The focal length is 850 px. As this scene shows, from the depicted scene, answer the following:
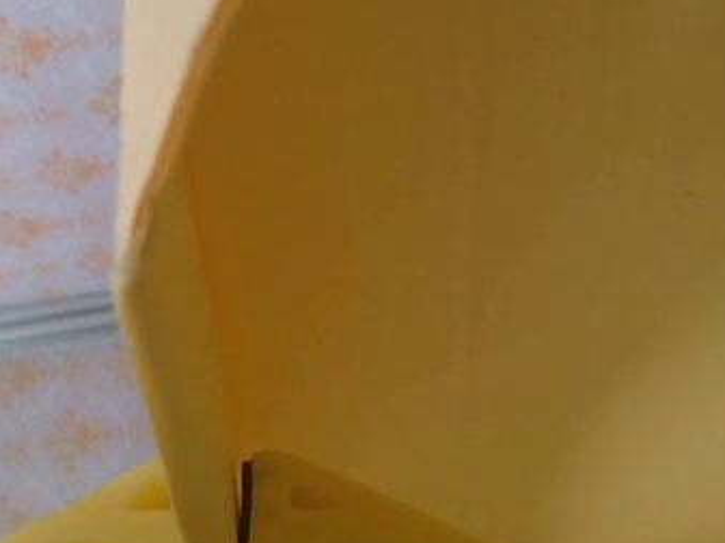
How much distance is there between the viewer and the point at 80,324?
2.663 feet

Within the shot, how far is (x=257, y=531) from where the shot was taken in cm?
7.6

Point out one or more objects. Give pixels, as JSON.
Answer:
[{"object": "box", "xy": [564, 212]}]

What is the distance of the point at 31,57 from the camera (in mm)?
531

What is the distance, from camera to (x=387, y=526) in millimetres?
77

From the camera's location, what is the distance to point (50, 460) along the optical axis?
0.770m

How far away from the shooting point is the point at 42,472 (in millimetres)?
765
